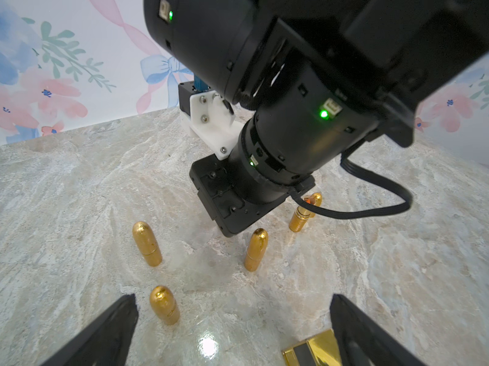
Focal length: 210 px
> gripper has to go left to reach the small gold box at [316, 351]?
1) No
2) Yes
1)
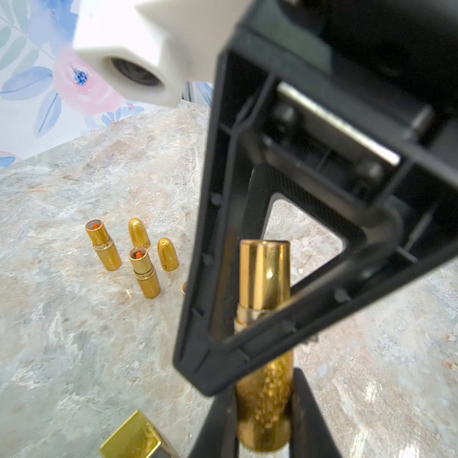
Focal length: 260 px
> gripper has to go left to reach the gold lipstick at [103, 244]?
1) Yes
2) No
1)
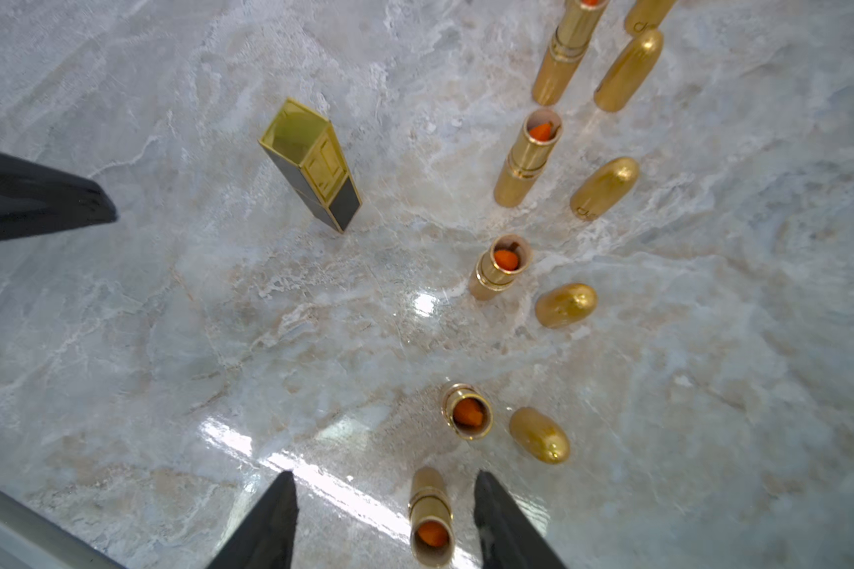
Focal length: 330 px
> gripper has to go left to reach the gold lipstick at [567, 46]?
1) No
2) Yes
1)
